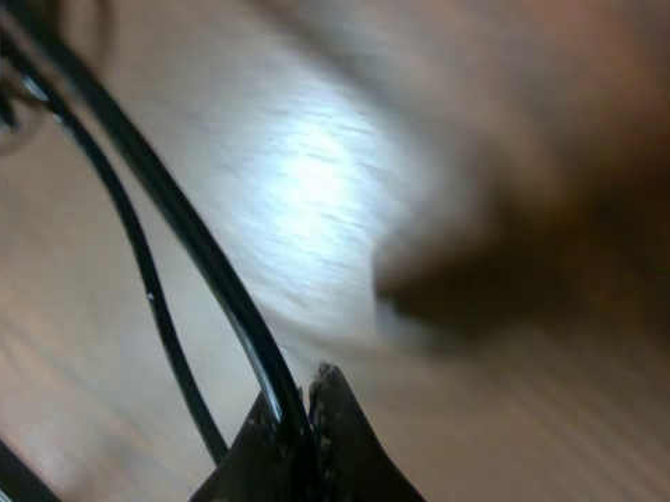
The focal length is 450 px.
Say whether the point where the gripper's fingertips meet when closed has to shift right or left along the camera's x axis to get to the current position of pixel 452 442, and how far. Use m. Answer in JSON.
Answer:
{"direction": "right", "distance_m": 0.038}

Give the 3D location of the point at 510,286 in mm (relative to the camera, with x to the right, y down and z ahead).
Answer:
(33, 7, 89)

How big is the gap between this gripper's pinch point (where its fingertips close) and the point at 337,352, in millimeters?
26

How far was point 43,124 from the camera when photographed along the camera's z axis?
12.4cm

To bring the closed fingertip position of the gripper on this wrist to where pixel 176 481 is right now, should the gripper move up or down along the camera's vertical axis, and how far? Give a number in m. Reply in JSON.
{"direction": "down", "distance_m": 0.075}

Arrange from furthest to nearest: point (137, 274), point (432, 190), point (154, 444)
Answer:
point (154, 444), point (137, 274), point (432, 190)

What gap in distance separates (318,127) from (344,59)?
14mm

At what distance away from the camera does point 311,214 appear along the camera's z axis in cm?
9.9

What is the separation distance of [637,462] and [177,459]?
17.0cm

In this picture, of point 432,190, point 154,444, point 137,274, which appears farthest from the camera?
point 154,444

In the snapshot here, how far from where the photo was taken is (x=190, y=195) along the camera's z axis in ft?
0.368

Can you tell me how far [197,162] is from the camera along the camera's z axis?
0.105 metres

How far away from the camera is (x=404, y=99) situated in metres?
0.079

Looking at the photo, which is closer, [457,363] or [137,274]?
[457,363]

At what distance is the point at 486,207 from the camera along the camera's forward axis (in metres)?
0.083

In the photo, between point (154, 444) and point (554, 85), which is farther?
point (154, 444)

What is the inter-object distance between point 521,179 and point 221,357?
0.103 m

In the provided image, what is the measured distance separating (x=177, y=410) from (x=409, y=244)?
0.127 meters

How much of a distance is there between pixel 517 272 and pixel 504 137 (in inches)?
1.01

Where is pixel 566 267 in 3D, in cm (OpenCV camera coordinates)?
(4.0, 0.3, 8.3)

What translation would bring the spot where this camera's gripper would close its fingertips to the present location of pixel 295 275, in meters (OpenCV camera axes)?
(-0.001, -0.028, 0.016)

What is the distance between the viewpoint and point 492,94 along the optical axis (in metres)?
0.074

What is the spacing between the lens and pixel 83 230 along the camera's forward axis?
0.141 meters

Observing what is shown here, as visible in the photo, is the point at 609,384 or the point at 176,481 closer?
the point at 609,384

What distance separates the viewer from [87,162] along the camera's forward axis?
12.4 centimetres

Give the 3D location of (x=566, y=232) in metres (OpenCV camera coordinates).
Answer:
(0.039, -0.003, 0.080)
